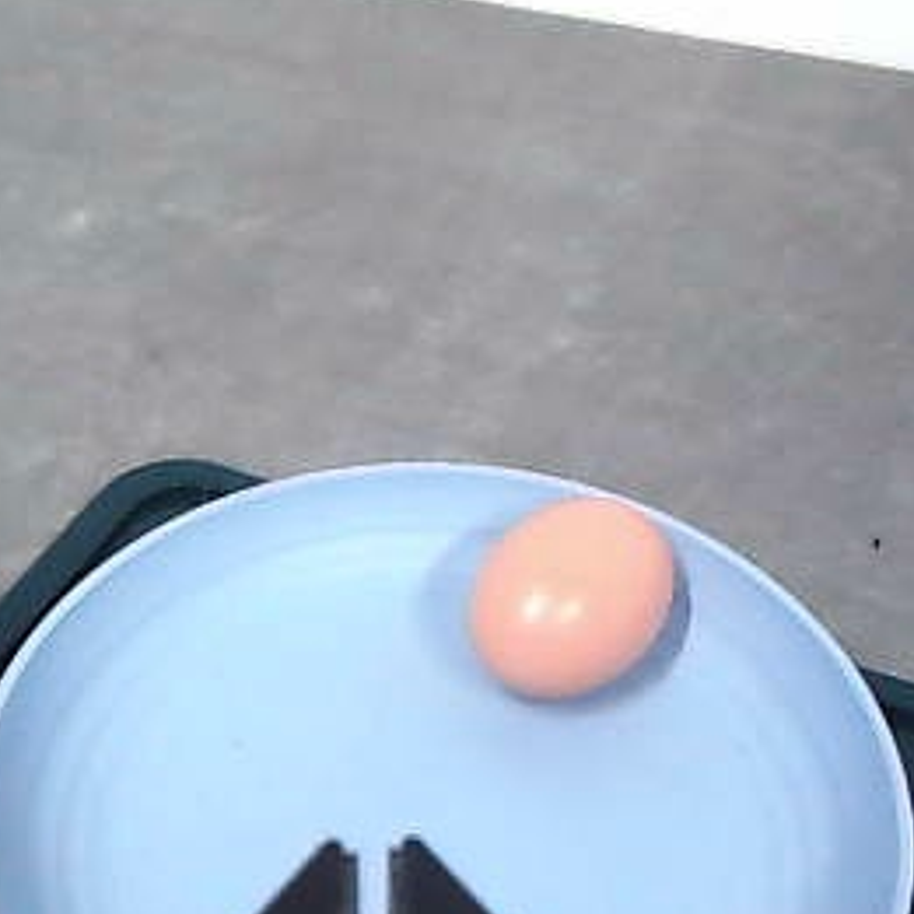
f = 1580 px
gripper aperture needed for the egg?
around 2.1 in
